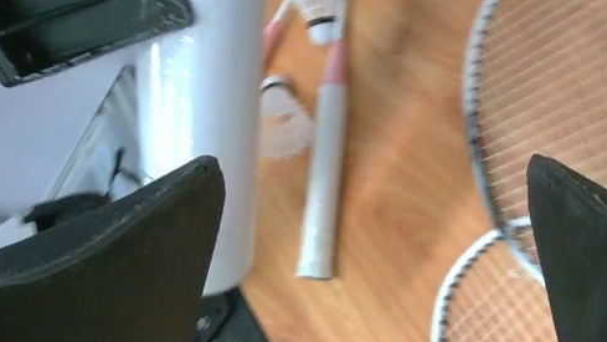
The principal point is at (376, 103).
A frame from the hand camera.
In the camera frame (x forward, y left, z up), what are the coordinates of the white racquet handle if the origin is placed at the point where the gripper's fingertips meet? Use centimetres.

(30.6, 3.8, -3.7)

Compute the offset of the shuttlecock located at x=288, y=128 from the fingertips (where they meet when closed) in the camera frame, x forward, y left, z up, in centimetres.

(35.5, 7.8, -0.5)

